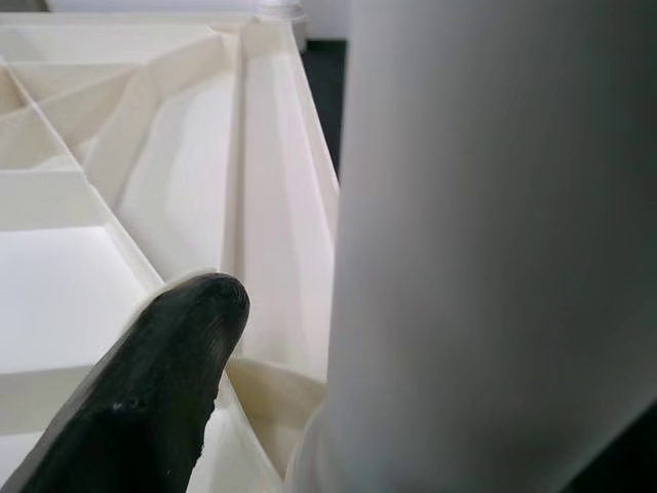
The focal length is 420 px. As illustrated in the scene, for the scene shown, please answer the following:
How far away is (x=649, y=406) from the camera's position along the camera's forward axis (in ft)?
0.22

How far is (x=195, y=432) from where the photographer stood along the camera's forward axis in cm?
7.3

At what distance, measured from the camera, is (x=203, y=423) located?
78mm

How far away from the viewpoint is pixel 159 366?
6.3 cm

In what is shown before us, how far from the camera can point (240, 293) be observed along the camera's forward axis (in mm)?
96

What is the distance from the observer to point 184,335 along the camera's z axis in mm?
70
